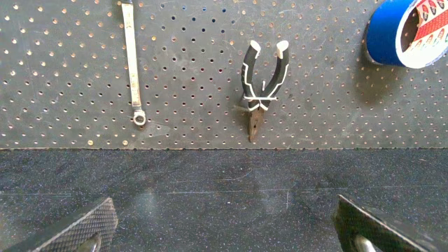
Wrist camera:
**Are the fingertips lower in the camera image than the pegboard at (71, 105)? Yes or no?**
yes

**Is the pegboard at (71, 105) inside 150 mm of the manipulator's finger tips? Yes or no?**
no

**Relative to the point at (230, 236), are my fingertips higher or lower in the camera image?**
higher

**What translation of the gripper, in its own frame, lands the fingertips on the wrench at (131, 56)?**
left by 133 mm; up by 23 mm; forward by 233 mm

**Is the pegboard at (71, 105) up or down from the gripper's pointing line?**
down

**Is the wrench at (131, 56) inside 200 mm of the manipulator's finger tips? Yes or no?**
no

